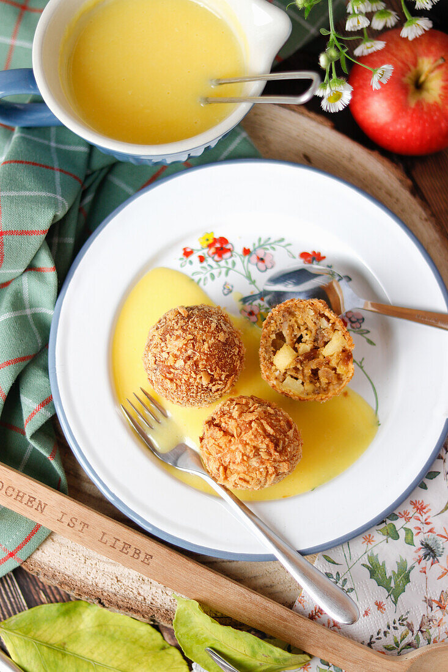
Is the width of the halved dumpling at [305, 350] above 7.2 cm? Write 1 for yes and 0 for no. 0
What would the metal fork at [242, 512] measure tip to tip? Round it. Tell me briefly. Maybe 18 cm.
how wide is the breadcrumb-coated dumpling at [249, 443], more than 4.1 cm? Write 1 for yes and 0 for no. 1
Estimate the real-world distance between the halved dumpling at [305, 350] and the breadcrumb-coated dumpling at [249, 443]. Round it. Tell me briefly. Around 6 cm.
